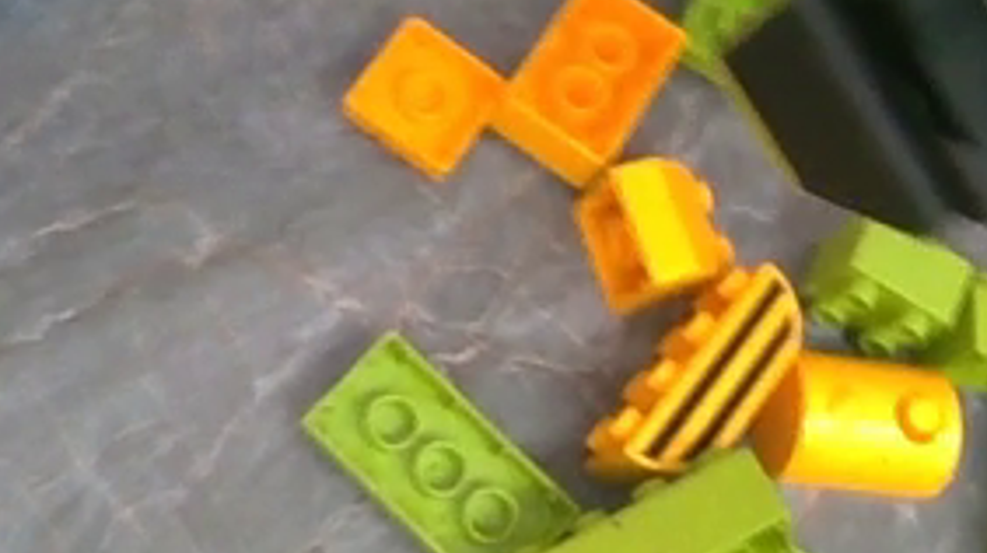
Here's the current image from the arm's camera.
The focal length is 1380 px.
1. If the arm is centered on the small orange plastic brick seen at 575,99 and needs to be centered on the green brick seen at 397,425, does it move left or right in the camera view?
left
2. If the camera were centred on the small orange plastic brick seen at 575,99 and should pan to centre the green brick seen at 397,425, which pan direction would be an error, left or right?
right
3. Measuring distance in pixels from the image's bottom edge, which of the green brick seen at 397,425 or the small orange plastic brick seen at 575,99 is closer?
the green brick
